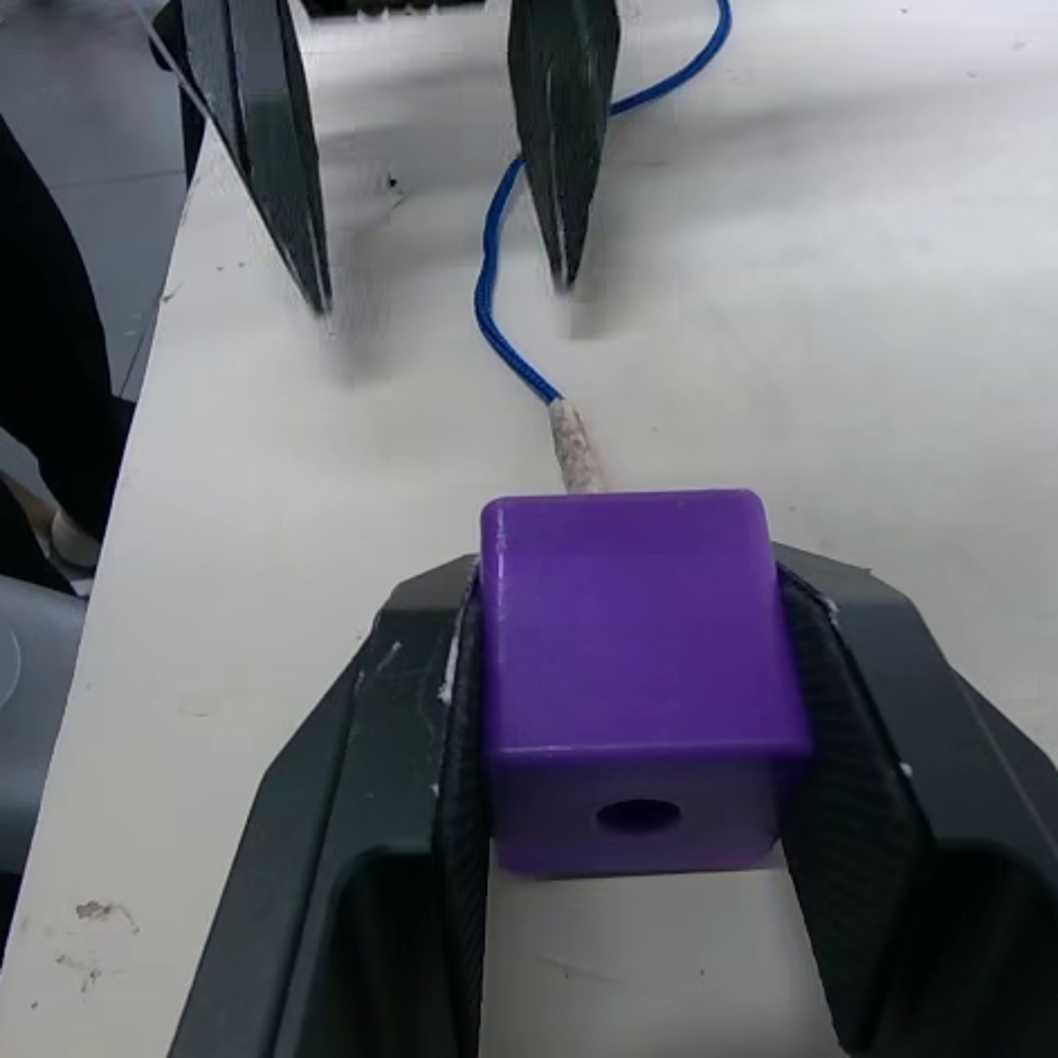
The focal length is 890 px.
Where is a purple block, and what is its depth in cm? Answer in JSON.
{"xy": [639, 668], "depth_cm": 7.6}
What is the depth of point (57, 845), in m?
0.10
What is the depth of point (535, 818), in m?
0.08
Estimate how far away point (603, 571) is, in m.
0.08
